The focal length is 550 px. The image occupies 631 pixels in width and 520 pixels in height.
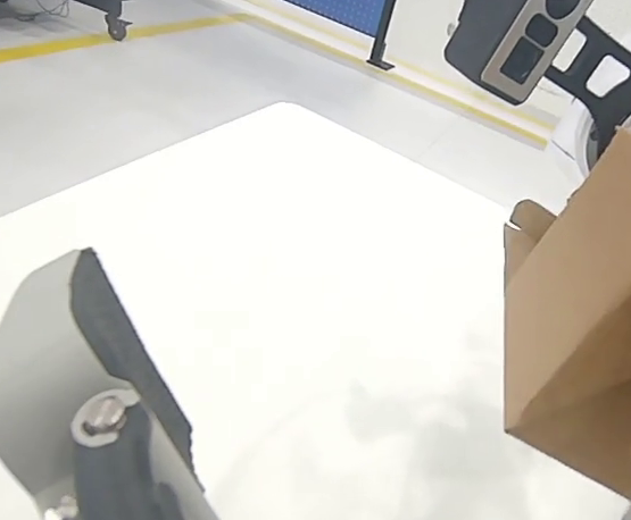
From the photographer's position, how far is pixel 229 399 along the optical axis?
39.0cm

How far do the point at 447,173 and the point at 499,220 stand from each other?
163.5 centimetres

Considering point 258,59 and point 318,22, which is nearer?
point 258,59

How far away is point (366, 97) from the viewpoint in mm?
2778

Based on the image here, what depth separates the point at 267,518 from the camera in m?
0.328

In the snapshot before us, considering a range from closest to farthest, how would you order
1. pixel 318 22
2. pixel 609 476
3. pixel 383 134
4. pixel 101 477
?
pixel 101 477, pixel 609 476, pixel 383 134, pixel 318 22

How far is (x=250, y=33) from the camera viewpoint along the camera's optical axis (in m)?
3.090

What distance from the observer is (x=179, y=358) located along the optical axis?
41.0 cm

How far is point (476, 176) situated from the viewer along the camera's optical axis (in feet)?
7.592

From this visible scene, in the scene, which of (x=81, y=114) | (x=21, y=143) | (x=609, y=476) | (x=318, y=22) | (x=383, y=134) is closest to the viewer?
(x=609, y=476)

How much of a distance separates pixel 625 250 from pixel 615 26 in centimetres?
301.3

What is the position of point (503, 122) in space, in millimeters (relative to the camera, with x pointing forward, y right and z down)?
(3008, 1068, -798)

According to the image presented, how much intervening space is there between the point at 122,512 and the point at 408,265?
518 mm

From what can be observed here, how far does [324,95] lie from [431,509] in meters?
2.486

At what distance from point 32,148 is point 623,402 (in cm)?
184.6

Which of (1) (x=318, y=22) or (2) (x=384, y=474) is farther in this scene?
(1) (x=318, y=22)

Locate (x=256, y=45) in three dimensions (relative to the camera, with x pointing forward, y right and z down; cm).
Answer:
(296.8, -30.7, -112.9)

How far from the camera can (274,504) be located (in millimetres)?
335

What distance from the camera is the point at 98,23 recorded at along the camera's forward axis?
2.626m

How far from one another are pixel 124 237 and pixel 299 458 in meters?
0.251

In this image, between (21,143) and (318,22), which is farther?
(318,22)

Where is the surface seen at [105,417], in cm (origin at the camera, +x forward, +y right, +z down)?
(8.3, -3.0, 2.2)

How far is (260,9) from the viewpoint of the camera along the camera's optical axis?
11.457 ft
